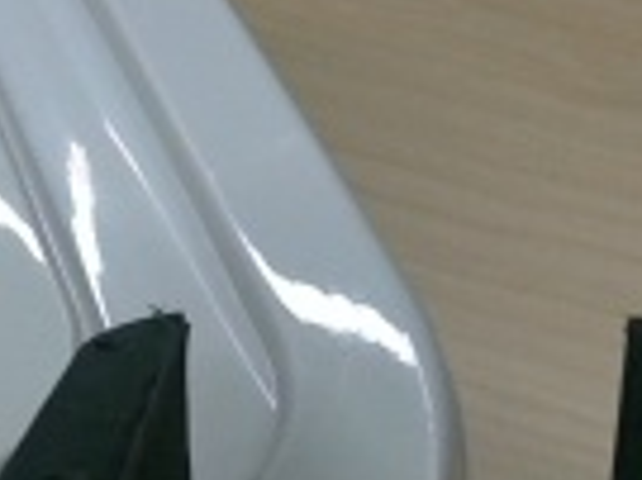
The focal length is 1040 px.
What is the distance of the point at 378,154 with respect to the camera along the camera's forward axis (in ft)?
1.00

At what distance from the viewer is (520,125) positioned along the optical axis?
309mm

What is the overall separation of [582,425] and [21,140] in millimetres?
152

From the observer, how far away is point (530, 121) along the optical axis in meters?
0.31

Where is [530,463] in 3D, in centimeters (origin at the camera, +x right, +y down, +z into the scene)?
(5.1, 5.5, 24.7)

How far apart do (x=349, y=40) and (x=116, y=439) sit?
266mm

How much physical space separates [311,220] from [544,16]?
0.21m

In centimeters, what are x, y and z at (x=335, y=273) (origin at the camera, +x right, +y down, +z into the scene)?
(0.2, 0.5, 14.3)

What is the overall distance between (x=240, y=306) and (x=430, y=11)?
8.45 inches

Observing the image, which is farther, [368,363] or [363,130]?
[363,130]

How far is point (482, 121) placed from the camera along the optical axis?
31.0 cm

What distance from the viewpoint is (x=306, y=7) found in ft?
1.13

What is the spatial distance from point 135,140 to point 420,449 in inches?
2.81

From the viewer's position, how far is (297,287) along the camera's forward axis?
141mm

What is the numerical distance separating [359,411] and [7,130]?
0.294 ft

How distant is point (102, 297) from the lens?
0.522ft

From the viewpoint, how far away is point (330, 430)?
0.394 feet

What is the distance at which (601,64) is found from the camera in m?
0.32

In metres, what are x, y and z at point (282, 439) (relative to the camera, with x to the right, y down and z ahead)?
(-0.004, 0.023, 0.119)
